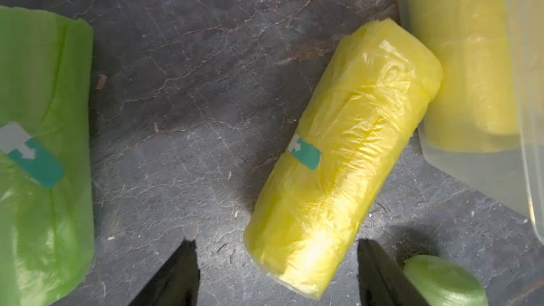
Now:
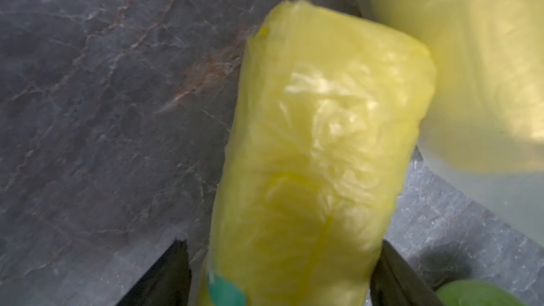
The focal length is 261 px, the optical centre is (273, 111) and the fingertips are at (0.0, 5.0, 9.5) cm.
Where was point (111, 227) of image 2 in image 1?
[227, 122]
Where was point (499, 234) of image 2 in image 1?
[464, 234]
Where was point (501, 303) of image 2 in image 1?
[456, 269]
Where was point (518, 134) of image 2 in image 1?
[480, 126]
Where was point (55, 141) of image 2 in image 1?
[219, 60]
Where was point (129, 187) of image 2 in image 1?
[245, 101]
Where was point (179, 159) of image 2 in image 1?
[278, 96]
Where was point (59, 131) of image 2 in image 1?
[223, 55]
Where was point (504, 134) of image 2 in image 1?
[473, 125]
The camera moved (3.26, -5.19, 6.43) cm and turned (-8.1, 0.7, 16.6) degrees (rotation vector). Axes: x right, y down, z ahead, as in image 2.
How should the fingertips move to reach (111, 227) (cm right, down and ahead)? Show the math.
Match in image 1: (227, 122)
Lens distortion: small
With the camera's turn undone = (227, 122) rotated by (8.1, -0.7, -16.6) degrees = (223, 99)
Parallax in y = 99 - 227 = -128 px
Pixels from centre = 99 - 111 = -12 px
Depth = (focal length × move down - pixels from centre × move ahead) / parallax = (261 × (-5.19) - (-12) × 6.43) / (-128) = (-1354.59 - (-77.16)) / (-128) = -1277.43 / (-128) = 10.0 cm
Right of the camera ≈ -6.2 cm
Down from the camera ≈ 4.1 cm
From the fingertips = (right, down, depth) - fingertips = (-6.2, 4.1, 10.0) - (0.0, 5.0, 9.5) = (-6.2, -0.9, 0.5) cm
Between the fingers? no
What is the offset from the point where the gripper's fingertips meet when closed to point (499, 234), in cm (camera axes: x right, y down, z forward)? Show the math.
Match in image 1: (464, 234)
Lens distortion: small
With the camera's turn undone = (464, 234) rotated by (8.1, -0.7, -16.6) degrees = (472, 136)
Parallax in y = 136 - 234 = -98 px
Pixels from centre = 136 - 111 = 25 px
Depth = (focal length × move down - pixels from centre × move ahead) / parallax = (261 × (-5.19) - 25 × 6.43) / (-98) = (-1354.59 - 160.75) / (-98) = -1515.34 / (-98) = 15.5 cm
Right of the camera ≈ 13.4 cm
Down from the camera ≈ 6.8 cm
From the fingertips = (right, down, depth) - fingertips = (13.4, 6.8, 15.5) - (0.0, 5.0, 9.5) = (13.4, 1.8, 6.0) cm
Between the fingers? no
